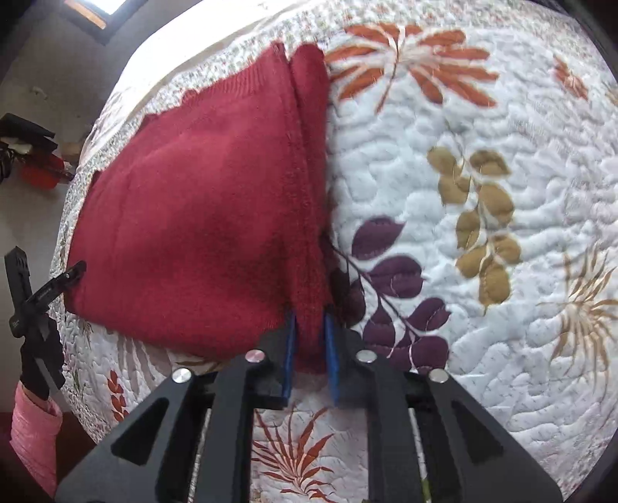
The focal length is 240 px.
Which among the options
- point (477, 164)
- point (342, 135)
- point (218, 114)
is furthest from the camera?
point (218, 114)

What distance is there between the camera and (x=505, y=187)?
3.96 inches

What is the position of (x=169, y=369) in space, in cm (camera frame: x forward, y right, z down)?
(16.8, -12.8, 10.5)

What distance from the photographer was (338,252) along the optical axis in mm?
124

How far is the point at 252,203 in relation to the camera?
14.5 centimetres

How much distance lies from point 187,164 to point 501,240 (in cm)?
24.5

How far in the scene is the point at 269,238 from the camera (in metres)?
0.136

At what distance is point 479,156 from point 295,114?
0.119 m

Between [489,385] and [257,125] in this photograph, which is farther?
[257,125]

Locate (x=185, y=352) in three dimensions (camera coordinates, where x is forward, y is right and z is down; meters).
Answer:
(0.163, -0.102, 0.081)

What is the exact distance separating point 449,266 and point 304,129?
11.7cm

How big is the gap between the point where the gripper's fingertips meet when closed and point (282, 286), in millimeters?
26

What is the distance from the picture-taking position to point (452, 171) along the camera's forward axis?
114 millimetres

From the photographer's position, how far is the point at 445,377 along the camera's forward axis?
0.063m

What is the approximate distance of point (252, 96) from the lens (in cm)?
18.6

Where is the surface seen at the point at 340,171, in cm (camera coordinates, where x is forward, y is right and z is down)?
(13.5, 1.8, -4.9)

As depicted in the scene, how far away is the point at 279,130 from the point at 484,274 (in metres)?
0.153

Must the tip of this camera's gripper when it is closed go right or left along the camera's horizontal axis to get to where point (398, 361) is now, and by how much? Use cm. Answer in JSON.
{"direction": "right", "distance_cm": 4.2}

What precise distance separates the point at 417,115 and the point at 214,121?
0.607 ft

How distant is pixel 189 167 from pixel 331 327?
0.180m

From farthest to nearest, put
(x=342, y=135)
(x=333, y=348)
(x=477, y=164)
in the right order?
(x=342, y=135) → (x=477, y=164) → (x=333, y=348)

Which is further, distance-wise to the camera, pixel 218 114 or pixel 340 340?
pixel 218 114

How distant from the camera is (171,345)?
0.542 ft

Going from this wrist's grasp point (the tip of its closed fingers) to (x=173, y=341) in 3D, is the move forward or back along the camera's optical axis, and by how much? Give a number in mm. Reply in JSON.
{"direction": "forward", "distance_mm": 32}

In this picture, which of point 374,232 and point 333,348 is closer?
point 333,348

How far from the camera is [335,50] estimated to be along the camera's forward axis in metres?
0.162

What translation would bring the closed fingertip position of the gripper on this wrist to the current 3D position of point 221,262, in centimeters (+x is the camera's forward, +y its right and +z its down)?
(2.2, -6.0, -3.1)
